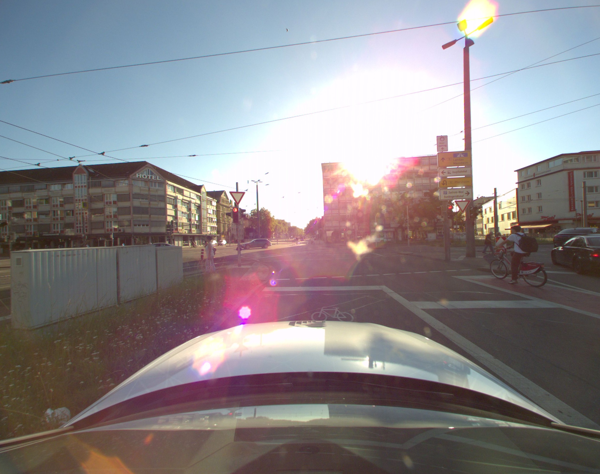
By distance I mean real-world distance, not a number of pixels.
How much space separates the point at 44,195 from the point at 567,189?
111 metres

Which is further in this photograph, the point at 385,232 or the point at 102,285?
the point at 385,232

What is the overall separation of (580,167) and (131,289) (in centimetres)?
6920

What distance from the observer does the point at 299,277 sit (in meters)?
8.48

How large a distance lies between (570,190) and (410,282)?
5958 centimetres

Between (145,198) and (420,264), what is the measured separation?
193ft

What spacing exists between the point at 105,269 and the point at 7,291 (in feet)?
23.5

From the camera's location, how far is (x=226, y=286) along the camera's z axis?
5.72 metres

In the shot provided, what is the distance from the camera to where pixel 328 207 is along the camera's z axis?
5534cm

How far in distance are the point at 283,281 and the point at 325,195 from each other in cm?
4960

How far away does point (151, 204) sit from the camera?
170 feet

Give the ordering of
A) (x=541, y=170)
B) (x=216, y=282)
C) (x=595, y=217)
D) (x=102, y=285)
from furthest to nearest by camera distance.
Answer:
(x=541, y=170) > (x=595, y=217) > (x=216, y=282) > (x=102, y=285)

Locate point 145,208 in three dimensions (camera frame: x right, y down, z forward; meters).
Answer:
(-36.19, -6.05, 51.09)

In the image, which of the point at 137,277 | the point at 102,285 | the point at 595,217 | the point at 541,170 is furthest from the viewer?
the point at 541,170

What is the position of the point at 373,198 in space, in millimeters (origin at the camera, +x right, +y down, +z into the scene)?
(15096, -7948, 48746)

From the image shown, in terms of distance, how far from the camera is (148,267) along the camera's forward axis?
488 cm

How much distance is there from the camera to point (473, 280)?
7.35 m

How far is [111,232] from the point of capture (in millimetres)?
49793

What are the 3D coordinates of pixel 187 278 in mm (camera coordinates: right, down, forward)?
(-2991, 1078, 5743)

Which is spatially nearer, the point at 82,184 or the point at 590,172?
the point at 590,172

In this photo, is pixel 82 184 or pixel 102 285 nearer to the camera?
pixel 102 285

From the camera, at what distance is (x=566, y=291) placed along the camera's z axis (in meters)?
5.82

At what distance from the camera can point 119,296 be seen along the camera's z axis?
4.22 m
